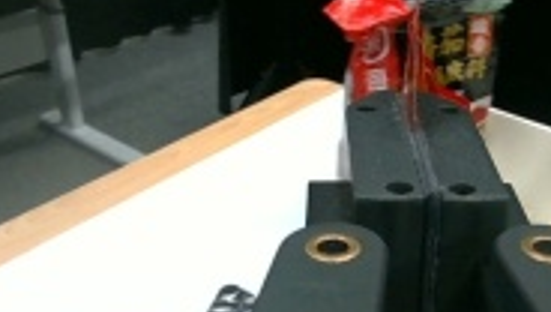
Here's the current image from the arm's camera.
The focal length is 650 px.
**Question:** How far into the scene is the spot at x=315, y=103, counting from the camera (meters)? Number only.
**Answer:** 0.756

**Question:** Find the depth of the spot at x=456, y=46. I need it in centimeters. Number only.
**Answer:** 47.3

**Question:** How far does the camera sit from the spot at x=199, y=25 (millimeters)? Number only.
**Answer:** 2939

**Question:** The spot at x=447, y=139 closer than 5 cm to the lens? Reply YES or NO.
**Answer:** NO

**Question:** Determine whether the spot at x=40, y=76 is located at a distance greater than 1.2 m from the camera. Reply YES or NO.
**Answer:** YES

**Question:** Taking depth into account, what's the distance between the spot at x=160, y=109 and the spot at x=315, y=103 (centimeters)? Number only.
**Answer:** 152.1

